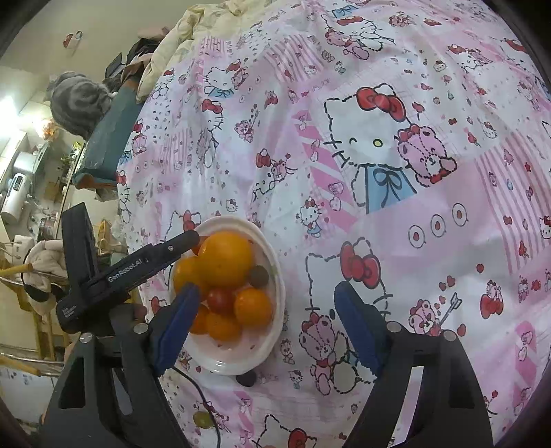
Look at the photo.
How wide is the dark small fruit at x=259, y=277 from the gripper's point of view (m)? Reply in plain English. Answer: I'd say 0.022 metres.
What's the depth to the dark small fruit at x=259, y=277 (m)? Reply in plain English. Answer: 0.219 metres, roughly.
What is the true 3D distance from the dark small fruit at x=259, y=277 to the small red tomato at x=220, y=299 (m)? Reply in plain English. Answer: Close to 0.047 metres.
